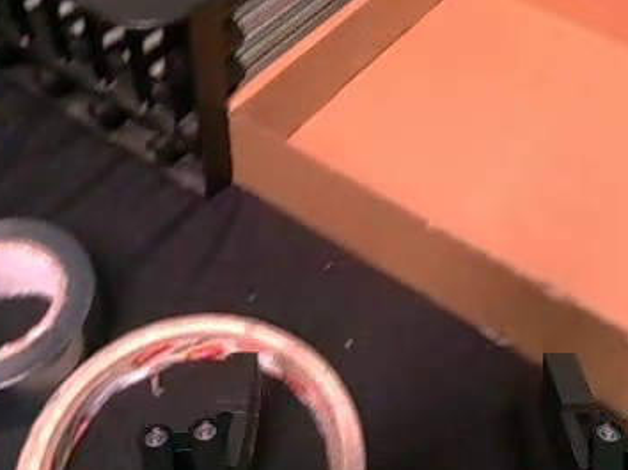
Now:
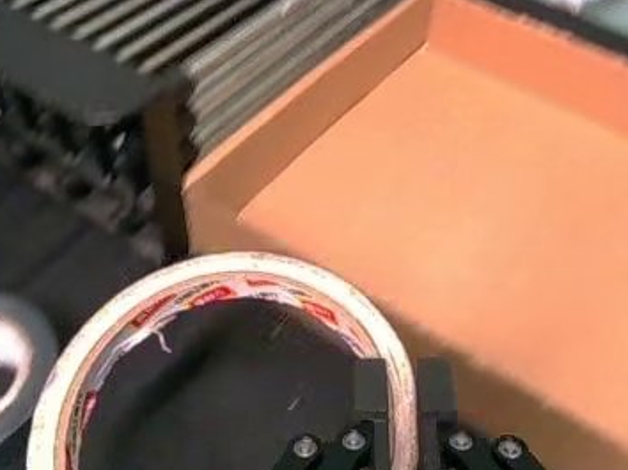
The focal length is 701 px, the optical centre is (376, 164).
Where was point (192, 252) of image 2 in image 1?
[236, 181]
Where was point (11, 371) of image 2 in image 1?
[46, 300]
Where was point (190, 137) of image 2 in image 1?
[236, 56]
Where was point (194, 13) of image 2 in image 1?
out of view
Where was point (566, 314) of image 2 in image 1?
out of view
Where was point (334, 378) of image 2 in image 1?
[390, 314]
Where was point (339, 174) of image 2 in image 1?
[386, 106]
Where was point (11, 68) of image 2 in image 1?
out of view
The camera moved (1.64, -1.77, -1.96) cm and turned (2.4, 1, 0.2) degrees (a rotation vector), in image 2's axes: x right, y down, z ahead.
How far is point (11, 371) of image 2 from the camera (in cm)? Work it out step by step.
Match in image 1: (46, 300)
Lens distortion: small
With the camera's turn undone = (46, 300) rotated by (-2.4, -1, -0.2) degrees = (28, 333)
Parallax in y = 333 - 371 = -38 px
Pixels from centre = 333 - 164 = 169 px
Depth = (focal length * move down - pixels from centre * move ahead) / parallax = (701 * (-1.77) - 169 * (-1.96)) / (-38) = (-1240.77 - (-331.24)) / (-38) = -909.53 / (-38) = 23.9 cm
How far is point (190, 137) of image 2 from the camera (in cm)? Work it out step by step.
Match in image 1: (236, 56)
Lens distortion: small
With the camera's turn undone = (236, 56) rotated by (-2.4, -1, -0.2) degrees = (224, 86)
Parallax in y = 86 - 137 = -51 px
Pixels from centre = 86 - 164 = -78 px
Depth = (focal length * move down - pixels from centre * move ahead) / parallax = (701 * (-1.77) - (-78) * (-1.96)) / (-51) = (-1240.77 - 152.88) / (-51) = -1393.65 / (-51) = 27.3 cm
